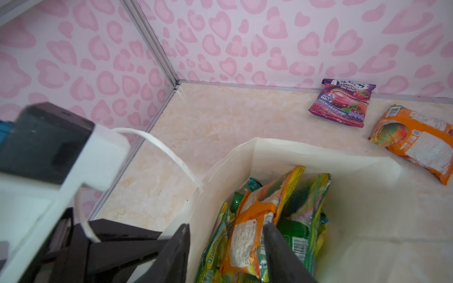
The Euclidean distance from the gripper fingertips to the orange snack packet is 132 millimeters.
